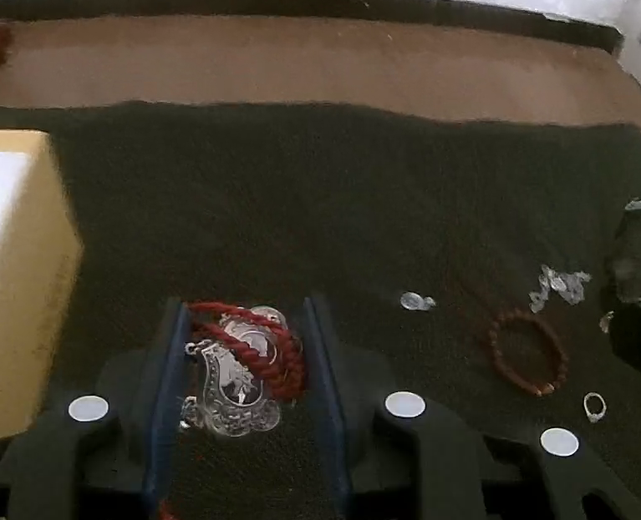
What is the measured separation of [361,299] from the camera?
351 millimetres

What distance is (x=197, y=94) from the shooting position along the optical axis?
3.910ft

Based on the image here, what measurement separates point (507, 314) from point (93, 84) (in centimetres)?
119.7

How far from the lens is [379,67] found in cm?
136.6

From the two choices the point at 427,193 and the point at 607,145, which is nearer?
the point at 427,193

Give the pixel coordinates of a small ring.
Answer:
(594,406)

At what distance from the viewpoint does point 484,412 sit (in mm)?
309

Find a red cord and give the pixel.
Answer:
(241, 376)

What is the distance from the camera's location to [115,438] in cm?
7.7

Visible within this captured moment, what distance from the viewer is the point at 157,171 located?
1.313 feet

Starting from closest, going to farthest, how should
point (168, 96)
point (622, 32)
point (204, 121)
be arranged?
point (204, 121)
point (168, 96)
point (622, 32)

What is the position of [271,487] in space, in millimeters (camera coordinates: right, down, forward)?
(-23, 128, 266)

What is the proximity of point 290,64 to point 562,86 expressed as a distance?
2.901 ft

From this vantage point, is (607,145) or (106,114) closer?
(106,114)

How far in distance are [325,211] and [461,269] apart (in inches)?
4.48

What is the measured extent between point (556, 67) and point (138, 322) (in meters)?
1.67

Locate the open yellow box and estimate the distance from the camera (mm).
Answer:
(63,243), 302 mm

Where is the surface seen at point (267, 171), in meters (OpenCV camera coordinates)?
(-0.044, -0.073, 0.416)

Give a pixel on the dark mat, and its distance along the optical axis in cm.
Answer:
[321,191], 40.8 cm

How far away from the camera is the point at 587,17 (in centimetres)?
156.3

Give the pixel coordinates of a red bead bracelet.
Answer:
(529, 354)

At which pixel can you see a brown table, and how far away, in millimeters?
(321, 58), 1355 millimeters

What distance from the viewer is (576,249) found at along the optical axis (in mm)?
404
